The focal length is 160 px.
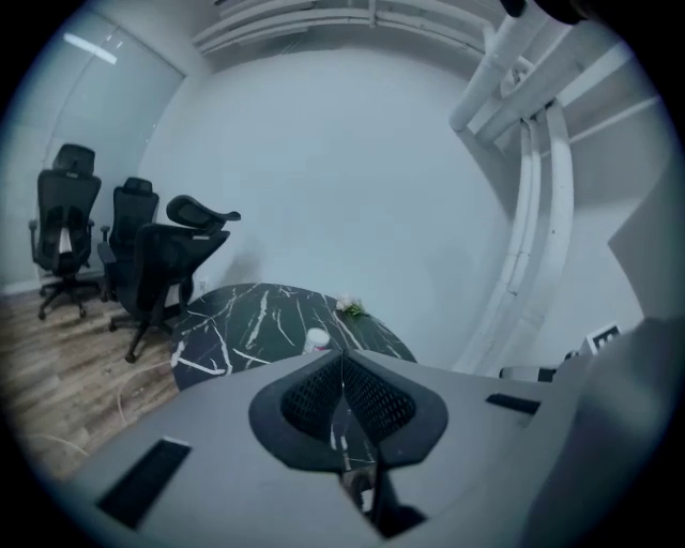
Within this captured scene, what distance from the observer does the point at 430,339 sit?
895 mm

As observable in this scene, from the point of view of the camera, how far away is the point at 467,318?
84.8 cm

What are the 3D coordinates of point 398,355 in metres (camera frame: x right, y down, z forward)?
(0.213, 0.312, 0.552)

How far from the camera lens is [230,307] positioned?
19.05 inches

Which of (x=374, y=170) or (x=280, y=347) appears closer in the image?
(x=280, y=347)

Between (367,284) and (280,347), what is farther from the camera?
(367,284)

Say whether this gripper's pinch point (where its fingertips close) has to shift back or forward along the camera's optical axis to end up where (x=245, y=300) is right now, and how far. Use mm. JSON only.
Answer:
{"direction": "forward", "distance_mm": 459}

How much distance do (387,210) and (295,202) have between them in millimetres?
550

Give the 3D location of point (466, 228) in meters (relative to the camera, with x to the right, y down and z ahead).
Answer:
(0.730, -0.263, 0.800)

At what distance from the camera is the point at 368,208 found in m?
0.87

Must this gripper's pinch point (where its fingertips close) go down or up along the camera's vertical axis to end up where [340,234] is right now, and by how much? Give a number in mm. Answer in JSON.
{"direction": "up", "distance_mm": 272}

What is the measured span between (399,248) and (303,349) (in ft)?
2.33

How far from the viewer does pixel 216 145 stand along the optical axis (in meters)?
0.96

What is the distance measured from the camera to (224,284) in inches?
42.20

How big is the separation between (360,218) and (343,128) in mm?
625

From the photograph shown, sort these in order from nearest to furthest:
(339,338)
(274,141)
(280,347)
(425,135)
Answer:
(280,347) → (339,338) → (425,135) → (274,141)

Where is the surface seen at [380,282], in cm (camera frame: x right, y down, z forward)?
(21.9, 5.1, 90.5)

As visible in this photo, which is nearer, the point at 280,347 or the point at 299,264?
the point at 280,347

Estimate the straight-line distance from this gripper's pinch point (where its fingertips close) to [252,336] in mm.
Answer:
413

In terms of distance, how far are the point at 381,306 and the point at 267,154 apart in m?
1.27

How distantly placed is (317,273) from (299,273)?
0.12 metres

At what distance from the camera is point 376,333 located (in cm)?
69.0

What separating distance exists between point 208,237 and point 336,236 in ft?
2.23

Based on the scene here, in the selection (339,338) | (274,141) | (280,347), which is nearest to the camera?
(280,347)

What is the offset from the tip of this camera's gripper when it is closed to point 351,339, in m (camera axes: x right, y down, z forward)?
(0.027, 0.194, 0.462)

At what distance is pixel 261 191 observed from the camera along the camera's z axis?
95.0cm

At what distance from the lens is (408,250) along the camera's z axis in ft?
2.84
